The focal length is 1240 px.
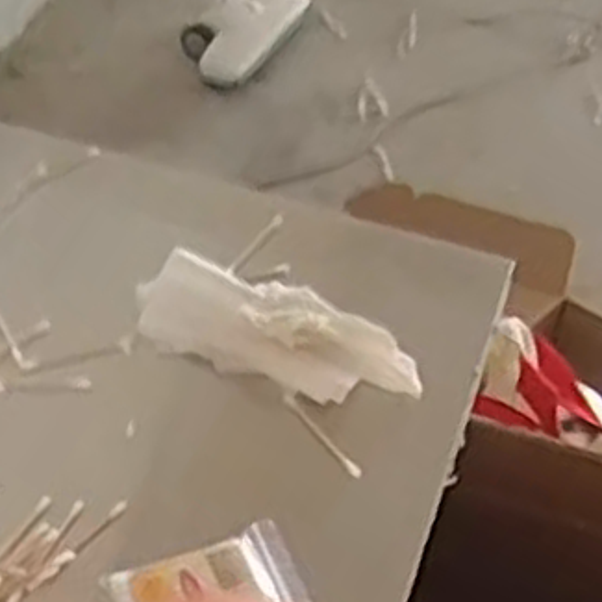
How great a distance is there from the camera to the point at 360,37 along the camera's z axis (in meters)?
1.72

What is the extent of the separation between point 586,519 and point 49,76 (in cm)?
105.2

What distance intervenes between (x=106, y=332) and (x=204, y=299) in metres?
0.06

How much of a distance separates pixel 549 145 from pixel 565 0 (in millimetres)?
418

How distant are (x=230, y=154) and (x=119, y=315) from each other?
2.922 feet

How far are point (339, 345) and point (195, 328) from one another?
8.9cm

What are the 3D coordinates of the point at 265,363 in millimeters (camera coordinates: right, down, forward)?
(-21, 38, 742)

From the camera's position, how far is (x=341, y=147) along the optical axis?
160.2cm

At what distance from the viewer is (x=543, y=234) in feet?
4.29

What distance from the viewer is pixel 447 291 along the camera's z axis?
807mm

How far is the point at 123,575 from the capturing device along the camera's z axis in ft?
2.07

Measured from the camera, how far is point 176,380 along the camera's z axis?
74.0 centimetres

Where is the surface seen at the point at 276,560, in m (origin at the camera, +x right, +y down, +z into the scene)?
(-0.013, 0.137, 0.652)

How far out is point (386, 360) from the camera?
744 millimetres

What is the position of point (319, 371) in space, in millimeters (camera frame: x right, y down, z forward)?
(11, 42, 736)

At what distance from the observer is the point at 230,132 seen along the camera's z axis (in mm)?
1637

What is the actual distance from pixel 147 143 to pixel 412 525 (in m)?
1.04

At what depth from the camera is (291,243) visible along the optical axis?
2.730ft
